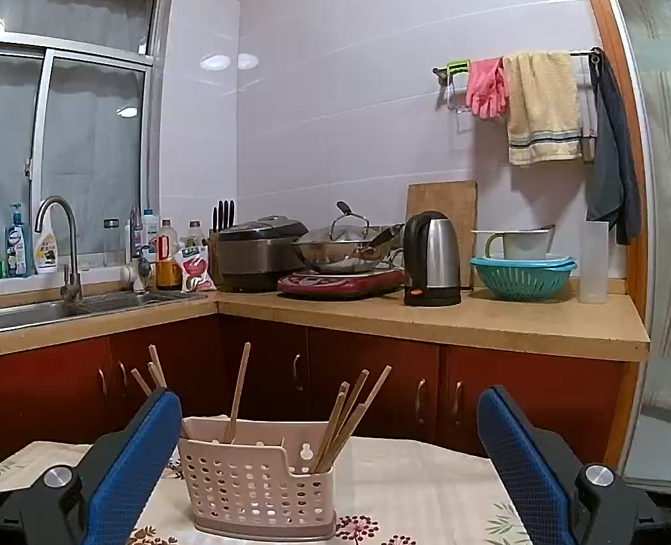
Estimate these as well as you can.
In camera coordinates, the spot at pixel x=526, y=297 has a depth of 99 cm.
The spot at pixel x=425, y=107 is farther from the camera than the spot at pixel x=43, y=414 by 60 cm.
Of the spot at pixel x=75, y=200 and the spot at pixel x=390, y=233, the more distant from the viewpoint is the spot at pixel x=75, y=200.
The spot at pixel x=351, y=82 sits 154 cm from the camera.
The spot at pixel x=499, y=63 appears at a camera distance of 110 cm.
